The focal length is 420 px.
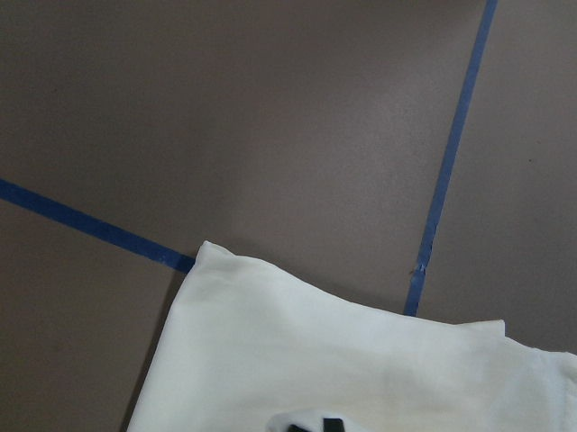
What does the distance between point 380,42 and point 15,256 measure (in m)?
0.286

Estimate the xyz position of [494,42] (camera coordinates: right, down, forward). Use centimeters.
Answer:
(17.7, -15.2, 36.1)

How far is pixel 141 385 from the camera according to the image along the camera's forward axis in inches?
9.12

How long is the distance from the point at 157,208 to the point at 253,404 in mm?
127

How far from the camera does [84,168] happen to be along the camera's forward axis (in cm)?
24.2

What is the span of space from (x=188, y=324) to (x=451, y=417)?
18.0 centimetres

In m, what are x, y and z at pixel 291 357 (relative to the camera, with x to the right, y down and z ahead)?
(0.002, 0.082, 0.248)

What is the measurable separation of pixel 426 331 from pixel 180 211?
18.0cm

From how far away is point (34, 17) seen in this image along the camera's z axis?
0.818 ft

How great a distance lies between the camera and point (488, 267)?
31.9 cm

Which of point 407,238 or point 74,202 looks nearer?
point 74,202

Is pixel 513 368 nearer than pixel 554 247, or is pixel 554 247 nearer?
pixel 513 368

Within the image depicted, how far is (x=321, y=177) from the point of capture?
289mm

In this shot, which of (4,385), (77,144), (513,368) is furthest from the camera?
(513,368)

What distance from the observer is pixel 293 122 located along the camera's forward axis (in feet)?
0.953

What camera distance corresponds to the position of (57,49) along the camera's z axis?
250mm

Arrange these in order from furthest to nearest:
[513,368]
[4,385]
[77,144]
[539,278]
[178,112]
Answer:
1. [539,278]
2. [513,368]
3. [178,112]
4. [77,144]
5. [4,385]

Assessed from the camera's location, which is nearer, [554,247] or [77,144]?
[77,144]

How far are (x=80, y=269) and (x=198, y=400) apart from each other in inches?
3.85

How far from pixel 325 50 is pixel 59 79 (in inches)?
7.02

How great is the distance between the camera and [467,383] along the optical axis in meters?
0.278

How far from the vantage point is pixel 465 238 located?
317 millimetres

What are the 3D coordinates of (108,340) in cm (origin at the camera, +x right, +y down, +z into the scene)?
(-9.9, 6.7, 23.0)
